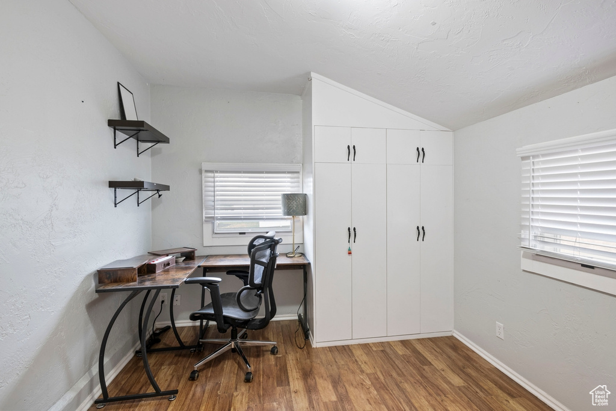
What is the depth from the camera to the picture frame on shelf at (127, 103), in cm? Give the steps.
Edges: (119, 82), (124, 119)
Physical span parallel to the image plane ≈ 33.1 cm
Span in pixels = √((124 − 119)² + (119 − 82)²) = 37 px
Focal length ≈ 270 px
Distance = focal length × physical span ÷ span in pixels = 270 × 33.1 ÷ 37 = 241.5 cm
